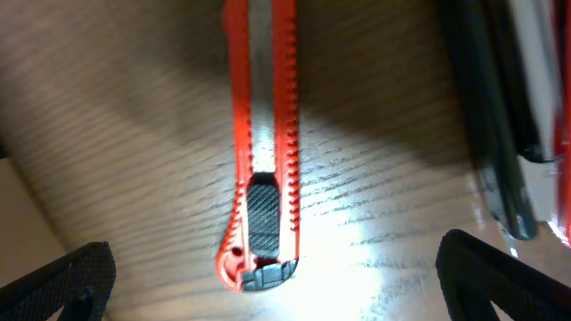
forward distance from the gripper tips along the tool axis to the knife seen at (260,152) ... 5 centimetres
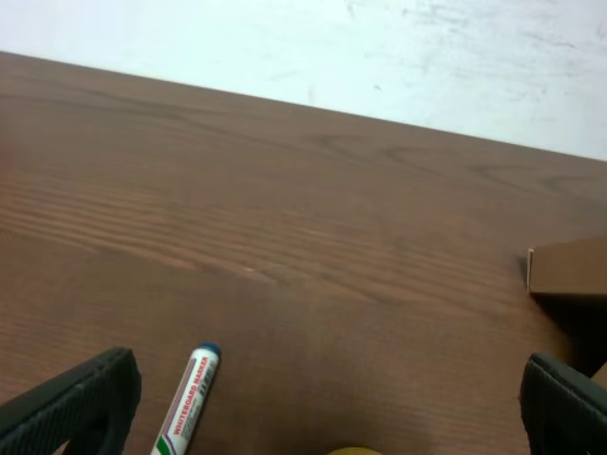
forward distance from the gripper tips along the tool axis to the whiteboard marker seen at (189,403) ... 8 centimetres
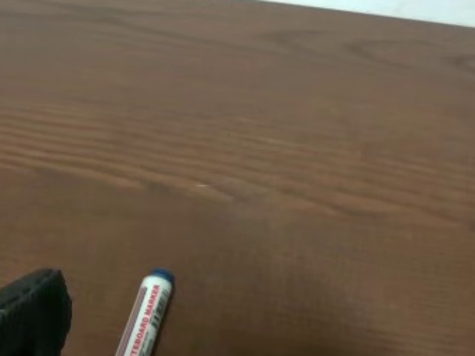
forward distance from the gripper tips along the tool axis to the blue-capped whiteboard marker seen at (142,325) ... 9 centimetres
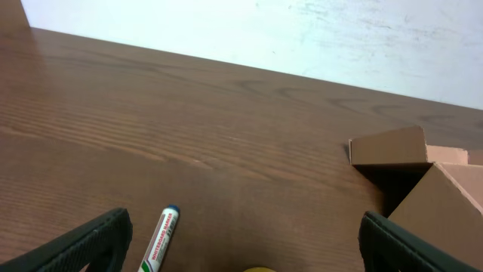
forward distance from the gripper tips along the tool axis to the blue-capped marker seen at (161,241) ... 8 centimetres
